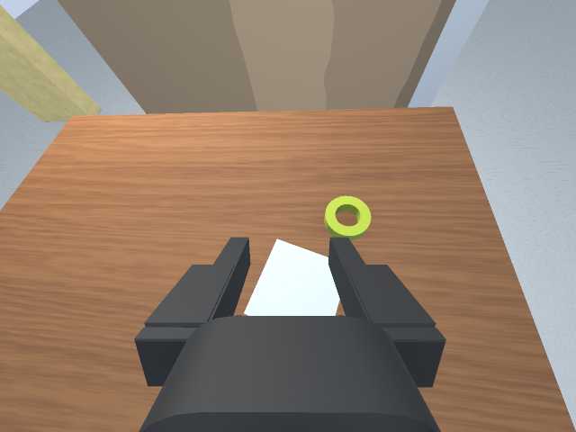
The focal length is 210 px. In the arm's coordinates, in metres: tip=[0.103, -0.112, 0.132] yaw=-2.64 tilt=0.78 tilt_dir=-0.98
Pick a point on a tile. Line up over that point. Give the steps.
Tile: pixel (294, 284)
Where the gripper would land if lowered straight down: (297, 277)
Gap right in the image ≈ -0.003 m
Gap up in the image ≈ -0.009 m
Image right, in the arm's axes = (cos(yaw), sin(yaw)) = (cos(-2.64), sin(-2.64)) = (-0.877, -0.481)
Image up, in the arm's axes = (-sin(yaw), cos(yaw)) = (0.481, -0.877)
Move = gap right · image right + gap up · image up = -0.003 · (-0.877, -0.481) + (-0.009) · (0.481, -0.877) = (-0.002, 0.009) m
Goal = tip + move = (0.103, -0.112) + (-0.002, 0.009) = (0.101, -0.103) m
Distance to move = √((-0.002)² + 0.009²) = 0.009 m
Lined up before the move (within 0.02 m)? 0.009 < 0.02, so yes
